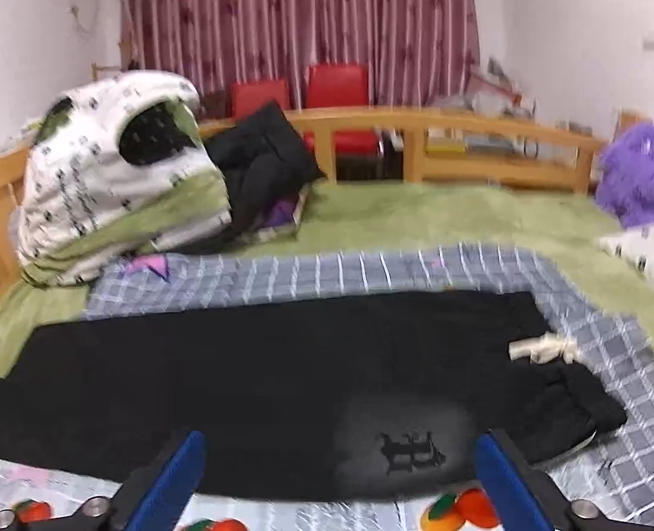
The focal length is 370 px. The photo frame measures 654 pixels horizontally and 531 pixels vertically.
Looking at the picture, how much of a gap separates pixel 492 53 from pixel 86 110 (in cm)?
243.6

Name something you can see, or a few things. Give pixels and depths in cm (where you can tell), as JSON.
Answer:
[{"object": "purple plush toy", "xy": [644, 177]}, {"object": "checked blanket", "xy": [393, 278], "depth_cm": 65.0}, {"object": "dark logo", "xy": [409, 447], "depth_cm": 32.9}]

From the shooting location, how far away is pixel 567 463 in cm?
29.4

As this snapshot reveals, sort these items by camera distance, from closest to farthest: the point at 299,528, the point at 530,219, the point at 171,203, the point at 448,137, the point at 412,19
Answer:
the point at 299,528 < the point at 171,203 < the point at 530,219 < the point at 448,137 < the point at 412,19

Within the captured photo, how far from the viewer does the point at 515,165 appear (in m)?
1.102

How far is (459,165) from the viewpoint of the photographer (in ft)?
3.657

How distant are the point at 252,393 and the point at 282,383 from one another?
0.039 metres

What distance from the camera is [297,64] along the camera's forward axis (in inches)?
83.70

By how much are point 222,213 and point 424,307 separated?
1.576ft

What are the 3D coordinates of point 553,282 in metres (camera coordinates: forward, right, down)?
(0.618, 0.438, 0.017)

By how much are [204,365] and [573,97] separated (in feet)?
6.311

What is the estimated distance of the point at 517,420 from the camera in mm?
337

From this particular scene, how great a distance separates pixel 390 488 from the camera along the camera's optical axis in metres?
0.295

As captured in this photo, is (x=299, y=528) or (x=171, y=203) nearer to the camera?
(x=299, y=528)

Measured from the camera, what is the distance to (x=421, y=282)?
2.071 ft

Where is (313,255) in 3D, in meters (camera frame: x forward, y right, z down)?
(0.758, -0.028, -0.021)

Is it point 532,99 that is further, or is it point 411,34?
point 411,34

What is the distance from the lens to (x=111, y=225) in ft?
2.403
